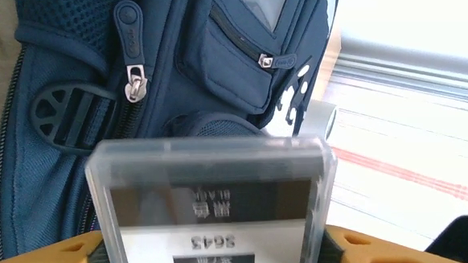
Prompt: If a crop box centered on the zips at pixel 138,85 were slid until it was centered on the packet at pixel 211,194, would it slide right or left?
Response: Right.

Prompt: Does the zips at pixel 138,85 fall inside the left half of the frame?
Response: Yes.

